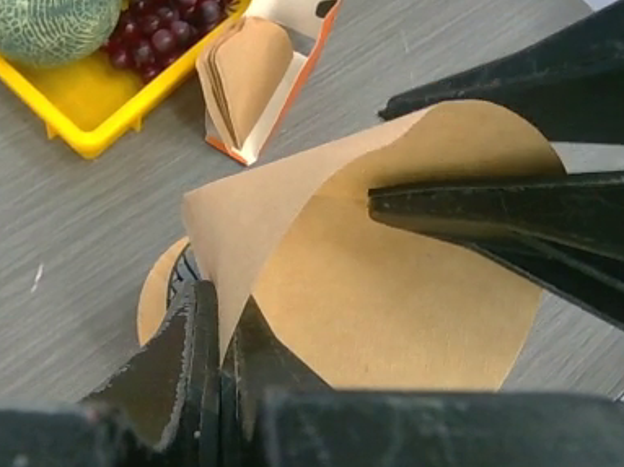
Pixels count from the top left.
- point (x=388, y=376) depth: 0.183m
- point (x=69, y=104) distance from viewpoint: 0.539m
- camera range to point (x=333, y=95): 0.628m
